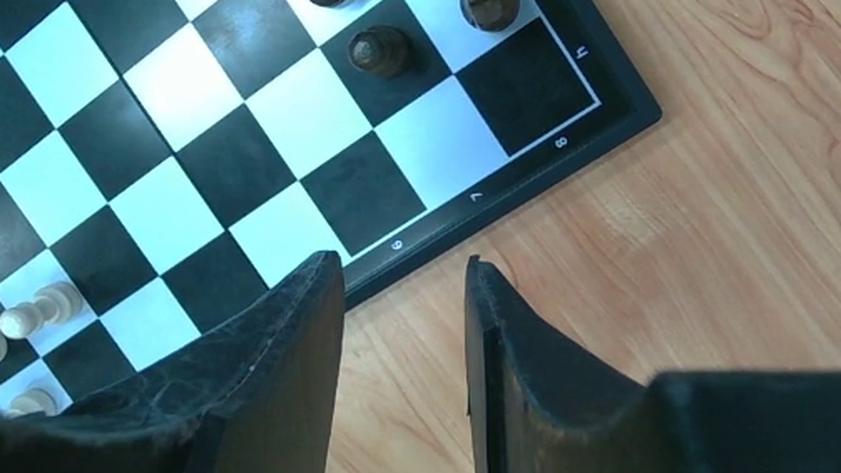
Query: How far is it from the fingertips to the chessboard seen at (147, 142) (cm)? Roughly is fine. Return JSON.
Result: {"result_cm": 14}
